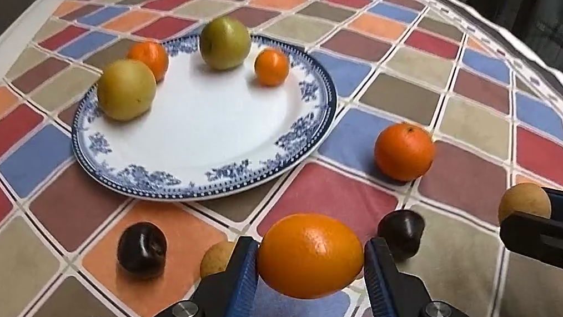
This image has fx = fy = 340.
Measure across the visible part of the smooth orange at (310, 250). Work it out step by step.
Real size ≈ 3.0 cm
Endpoints: (310, 213), (310, 298)
Apparent size = 298 − 213 = 85 px
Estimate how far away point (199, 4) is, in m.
0.44
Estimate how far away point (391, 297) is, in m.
0.09
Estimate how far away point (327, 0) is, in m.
0.47
